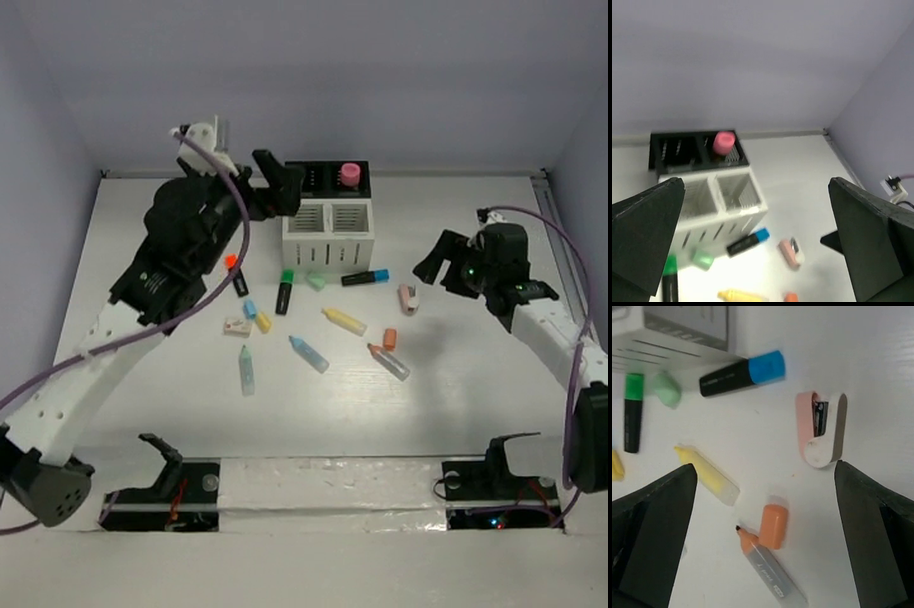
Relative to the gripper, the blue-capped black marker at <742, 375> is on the left.
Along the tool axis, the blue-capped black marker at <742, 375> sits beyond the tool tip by 15.2 cm.
